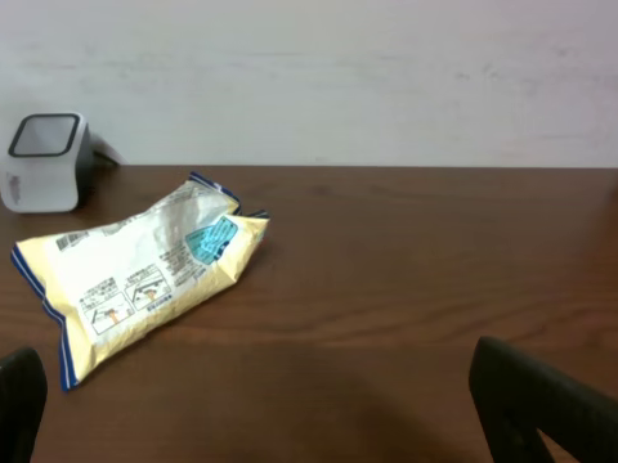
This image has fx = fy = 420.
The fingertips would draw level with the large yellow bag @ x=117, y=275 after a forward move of 7.9 inches.
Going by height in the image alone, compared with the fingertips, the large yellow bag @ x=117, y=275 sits higher.
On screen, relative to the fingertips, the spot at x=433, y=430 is lower.
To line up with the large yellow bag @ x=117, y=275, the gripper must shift left.
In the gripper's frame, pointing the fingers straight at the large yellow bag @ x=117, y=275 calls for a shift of 4.0 inches left and 3.6 inches down.
